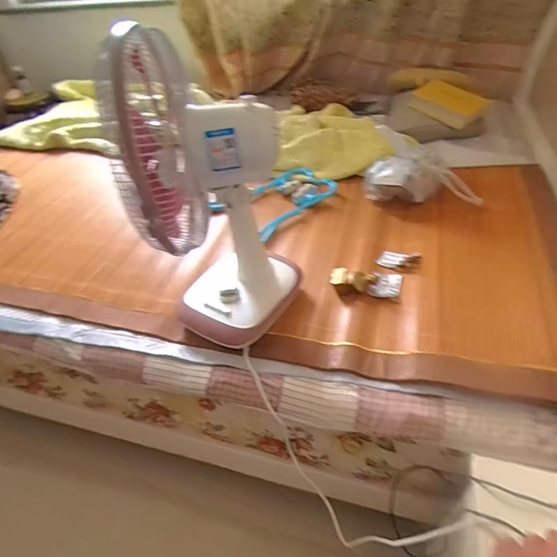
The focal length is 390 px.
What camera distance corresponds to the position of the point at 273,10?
160.8 centimetres

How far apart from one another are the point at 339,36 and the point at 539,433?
1.65 m

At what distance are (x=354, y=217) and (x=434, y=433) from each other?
0.62 meters

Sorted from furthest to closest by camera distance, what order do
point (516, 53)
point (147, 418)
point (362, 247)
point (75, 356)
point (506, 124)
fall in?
point (516, 53), point (506, 124), point (362, 247), point (147, 418), point (75, 356)

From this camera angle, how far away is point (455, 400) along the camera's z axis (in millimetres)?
637

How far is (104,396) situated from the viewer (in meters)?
0.86

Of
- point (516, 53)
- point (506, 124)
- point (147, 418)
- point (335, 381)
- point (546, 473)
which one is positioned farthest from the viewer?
point (516, 53)

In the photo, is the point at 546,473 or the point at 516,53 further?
the point at 516,53

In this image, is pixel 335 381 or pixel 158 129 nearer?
pixel 158 129

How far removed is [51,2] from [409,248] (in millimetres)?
2387

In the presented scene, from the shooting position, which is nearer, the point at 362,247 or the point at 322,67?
the point at 362,247

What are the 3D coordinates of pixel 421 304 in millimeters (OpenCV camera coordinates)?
(291, 53, 791)

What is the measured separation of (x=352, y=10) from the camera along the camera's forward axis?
1584 millimetres

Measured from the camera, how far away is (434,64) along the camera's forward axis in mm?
1692

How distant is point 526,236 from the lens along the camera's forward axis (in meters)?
0.89

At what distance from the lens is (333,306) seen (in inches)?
32.52

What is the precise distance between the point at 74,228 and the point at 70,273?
8.24 inches

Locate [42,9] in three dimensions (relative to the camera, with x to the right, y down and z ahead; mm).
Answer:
(-1244, -1420, 2048)

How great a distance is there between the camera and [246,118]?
57.4 cm

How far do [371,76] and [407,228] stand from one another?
3.606ft

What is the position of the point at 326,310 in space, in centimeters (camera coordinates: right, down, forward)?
(10.2, 6.7, 82.0)

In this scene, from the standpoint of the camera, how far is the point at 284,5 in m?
1.60

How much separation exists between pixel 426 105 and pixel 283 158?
20.92 inches
